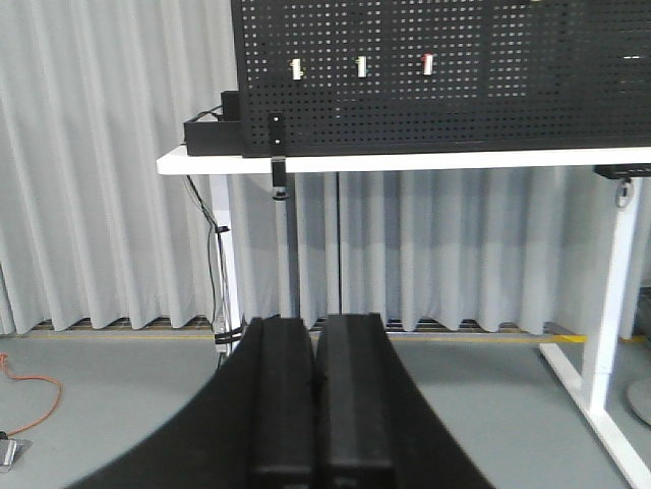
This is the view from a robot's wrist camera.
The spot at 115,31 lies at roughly 170 centimeters from the camera.
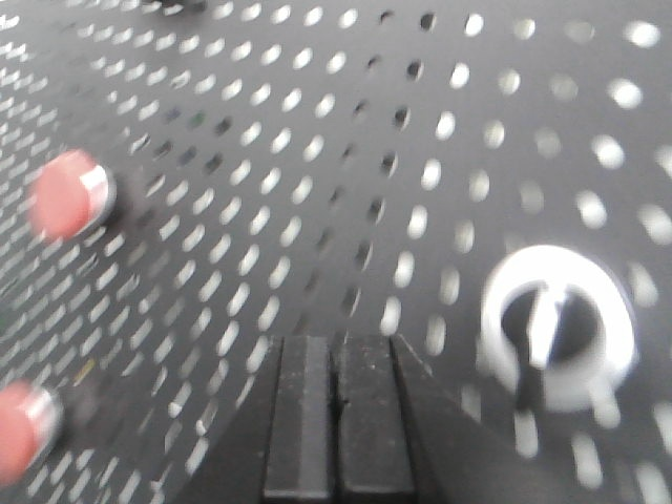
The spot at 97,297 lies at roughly 26 centimeters from the camera.
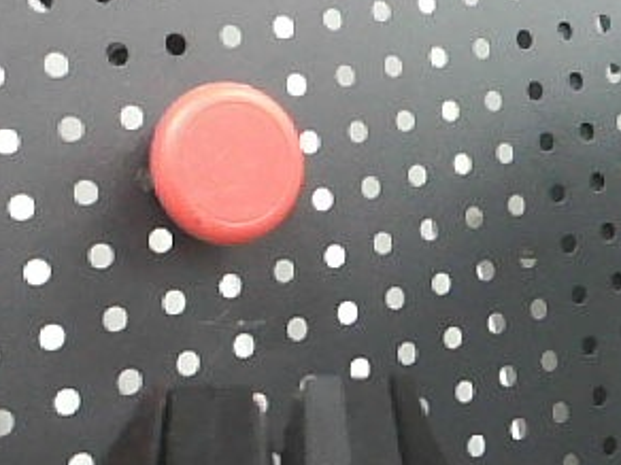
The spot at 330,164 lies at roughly 28 centimeters from the camera.
